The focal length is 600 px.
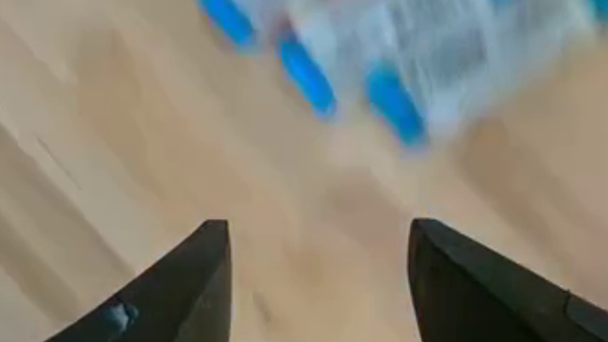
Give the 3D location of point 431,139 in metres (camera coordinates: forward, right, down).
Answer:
(0.250, 0.053, -0.013)

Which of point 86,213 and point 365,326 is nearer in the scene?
point 365,326

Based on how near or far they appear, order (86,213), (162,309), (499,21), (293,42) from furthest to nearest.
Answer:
(86,213)
(293,42)
(499,21)
(162,309)

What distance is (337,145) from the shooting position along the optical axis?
263 millimetres

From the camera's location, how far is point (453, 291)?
91 millimetres

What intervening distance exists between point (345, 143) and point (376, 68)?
0.039 metres

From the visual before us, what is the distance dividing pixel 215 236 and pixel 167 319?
30mm

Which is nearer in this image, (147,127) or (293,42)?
(293,42)

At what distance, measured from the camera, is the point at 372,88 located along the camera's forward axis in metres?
0.243

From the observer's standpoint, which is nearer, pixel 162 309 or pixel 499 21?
pixel 162 309

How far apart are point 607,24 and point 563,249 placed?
91 mm

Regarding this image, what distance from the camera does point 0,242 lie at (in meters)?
0.339

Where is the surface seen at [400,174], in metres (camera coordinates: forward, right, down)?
(0.260, 0.041, 0.001)

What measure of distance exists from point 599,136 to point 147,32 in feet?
0.647

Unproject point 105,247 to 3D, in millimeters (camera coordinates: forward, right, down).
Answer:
(317, -107, 41)

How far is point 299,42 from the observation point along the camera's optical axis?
9.65 inches

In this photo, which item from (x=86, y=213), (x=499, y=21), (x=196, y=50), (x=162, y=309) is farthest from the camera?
(x=86, y=213)

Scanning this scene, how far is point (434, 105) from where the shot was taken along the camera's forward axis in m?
0.235

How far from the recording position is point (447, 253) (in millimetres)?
94

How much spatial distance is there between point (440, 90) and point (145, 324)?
18.7 cm

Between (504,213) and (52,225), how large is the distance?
23.4 centimetres

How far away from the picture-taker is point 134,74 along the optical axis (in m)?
0.281

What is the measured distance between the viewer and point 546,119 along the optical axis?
0.236 m
